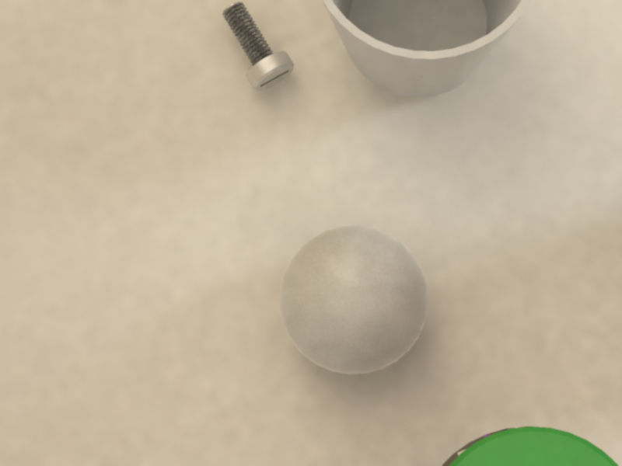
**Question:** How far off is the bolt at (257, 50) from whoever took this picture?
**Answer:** 1033mm.

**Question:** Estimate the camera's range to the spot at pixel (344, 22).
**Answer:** 956mm.

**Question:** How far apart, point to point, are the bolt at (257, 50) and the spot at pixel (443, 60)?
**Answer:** 103mm.

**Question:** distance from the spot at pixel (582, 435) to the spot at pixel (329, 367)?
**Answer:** 104mm.

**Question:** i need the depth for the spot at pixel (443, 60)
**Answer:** 958mm.

